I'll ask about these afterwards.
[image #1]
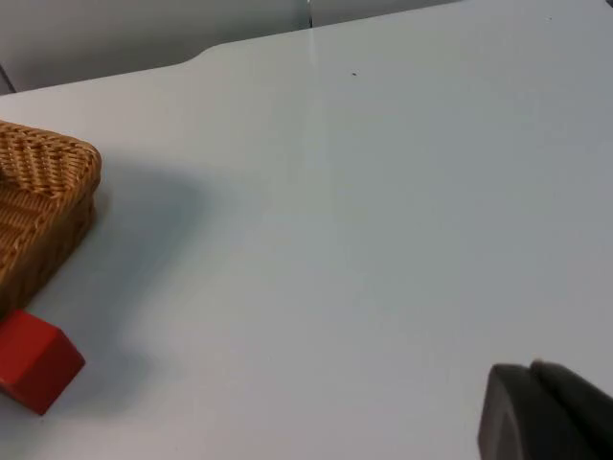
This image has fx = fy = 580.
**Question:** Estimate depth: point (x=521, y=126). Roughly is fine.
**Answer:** Depth: 23 inches.

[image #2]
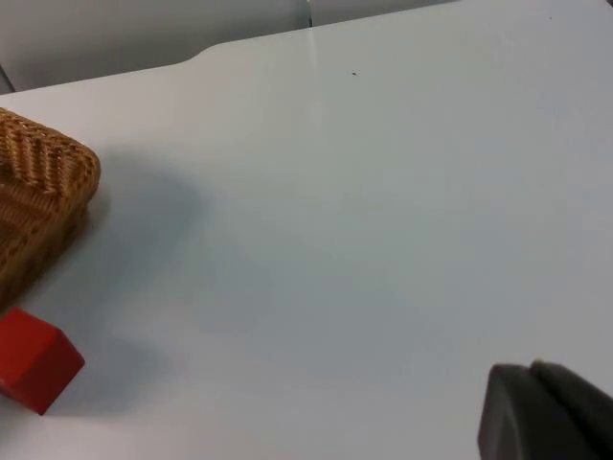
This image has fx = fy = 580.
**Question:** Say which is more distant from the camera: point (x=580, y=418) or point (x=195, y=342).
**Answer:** Point (x=195, y=342) is further away.

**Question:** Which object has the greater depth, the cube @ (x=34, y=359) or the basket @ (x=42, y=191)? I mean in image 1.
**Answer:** The basket.

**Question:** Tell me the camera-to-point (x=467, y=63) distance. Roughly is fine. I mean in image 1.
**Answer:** Estimated at 26 inches.

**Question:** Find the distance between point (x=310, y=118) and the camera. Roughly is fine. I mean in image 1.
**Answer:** Around 24 inches.

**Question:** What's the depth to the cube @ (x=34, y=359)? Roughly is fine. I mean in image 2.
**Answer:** The cube @ (x=34, y=359) sits about 16 inches away.

